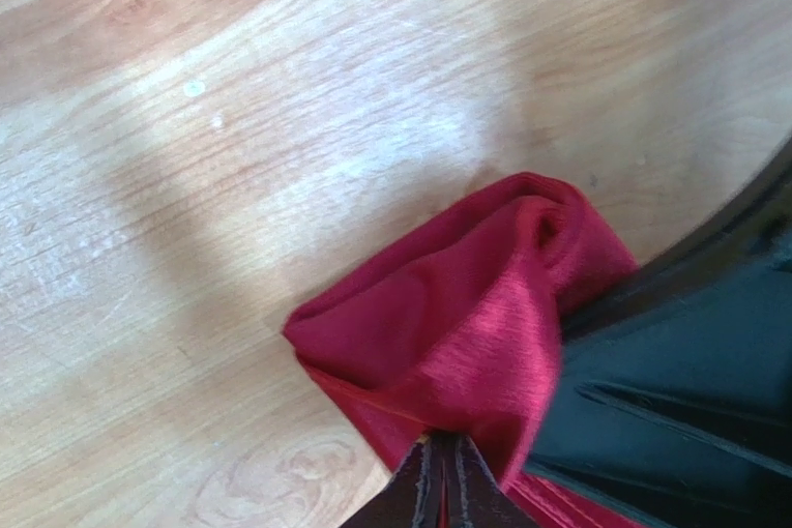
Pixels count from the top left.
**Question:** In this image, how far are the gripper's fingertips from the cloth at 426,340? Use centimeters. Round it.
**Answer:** 3 cm.

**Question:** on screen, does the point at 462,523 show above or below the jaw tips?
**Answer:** Below.

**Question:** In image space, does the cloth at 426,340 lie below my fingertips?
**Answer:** No.

